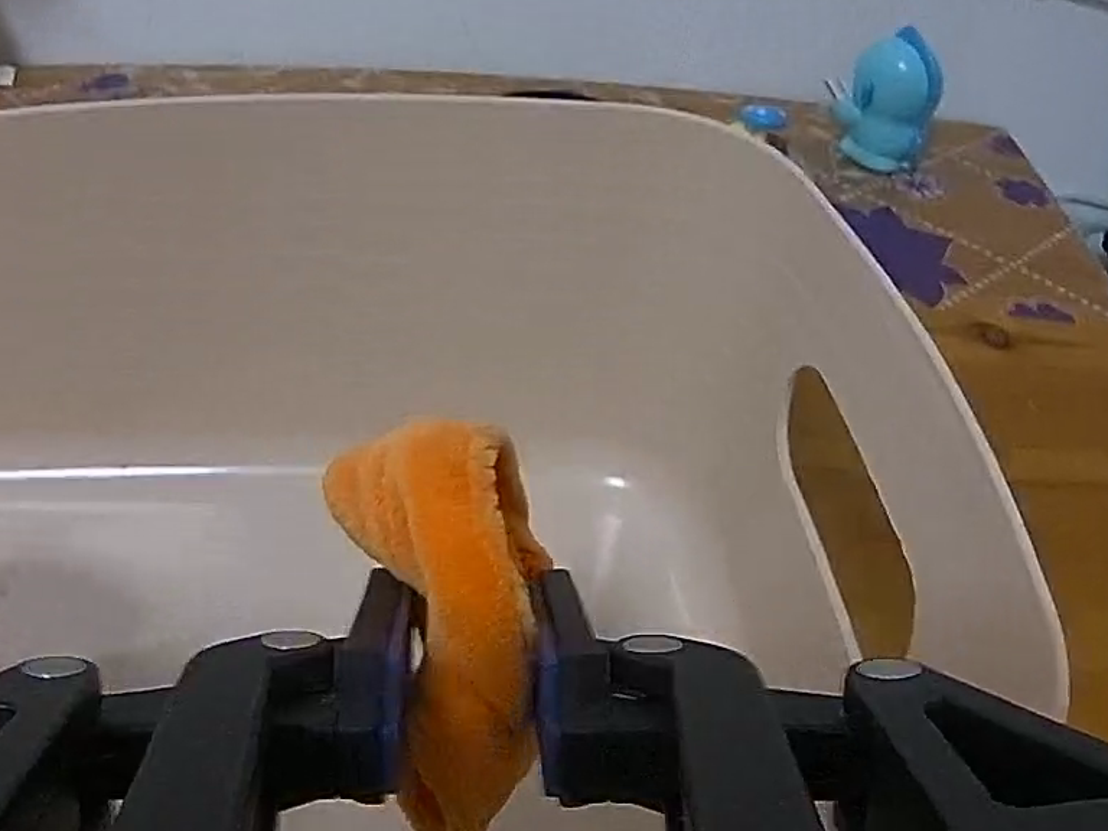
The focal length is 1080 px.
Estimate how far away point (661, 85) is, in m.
0.56
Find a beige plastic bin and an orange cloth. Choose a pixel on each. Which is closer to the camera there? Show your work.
Beige plastic bin: pixel (123, 328), depth ≈ 28.5 cm
Orange cloth: pixel (427, 497), depth ≈ 12.5 cm
Compare the depths: 12.5 < 28.5
Closer: orange cloth
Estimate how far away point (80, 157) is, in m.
0.26
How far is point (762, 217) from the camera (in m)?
0.25
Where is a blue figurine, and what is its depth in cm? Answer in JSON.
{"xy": [885, 113], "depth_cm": 47.8}
